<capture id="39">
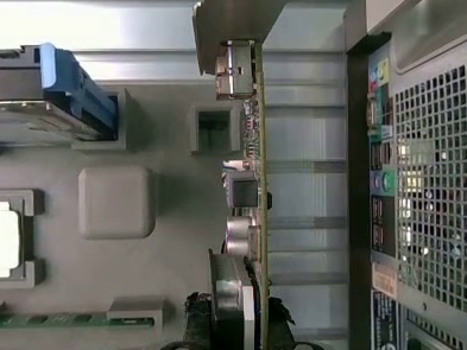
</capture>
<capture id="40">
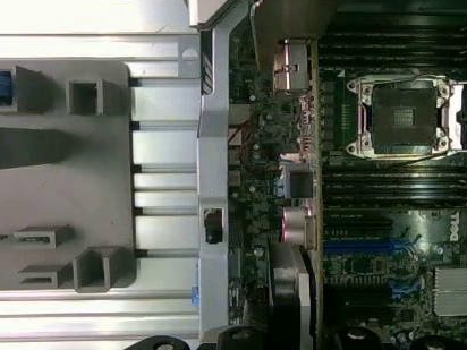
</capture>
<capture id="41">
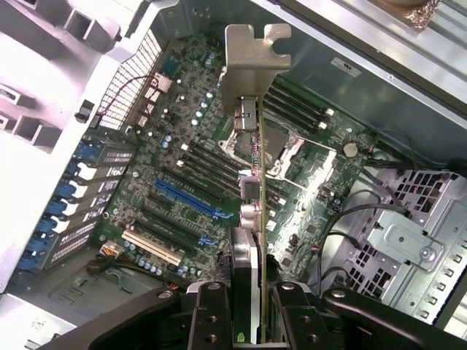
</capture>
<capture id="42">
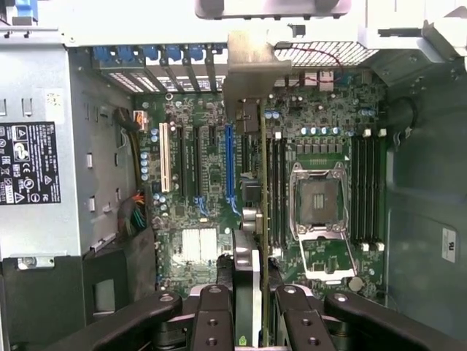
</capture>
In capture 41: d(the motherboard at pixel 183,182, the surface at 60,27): 27 cm
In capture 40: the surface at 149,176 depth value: 42 cm
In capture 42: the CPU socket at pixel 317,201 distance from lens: 38 cm
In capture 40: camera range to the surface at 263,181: 39 cm
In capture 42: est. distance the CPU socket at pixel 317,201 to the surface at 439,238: 14 cm
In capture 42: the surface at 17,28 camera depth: 21 cm
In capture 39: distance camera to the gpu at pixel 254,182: 14 cm
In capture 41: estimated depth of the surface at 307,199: 40 cm
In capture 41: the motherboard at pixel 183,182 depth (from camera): 38 cm
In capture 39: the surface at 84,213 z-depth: 18 cm
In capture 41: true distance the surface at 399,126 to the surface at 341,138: 8 cm
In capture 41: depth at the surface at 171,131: 39 cm
